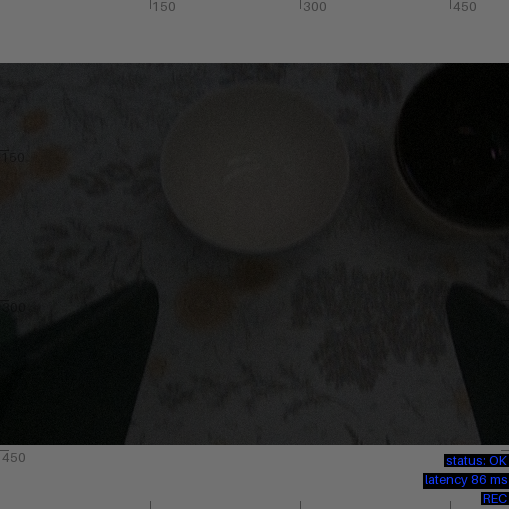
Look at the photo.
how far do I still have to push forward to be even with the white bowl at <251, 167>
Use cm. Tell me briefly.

18.5cm forward.

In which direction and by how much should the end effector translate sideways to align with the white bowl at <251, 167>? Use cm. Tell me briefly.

3.9cm left, roughly.

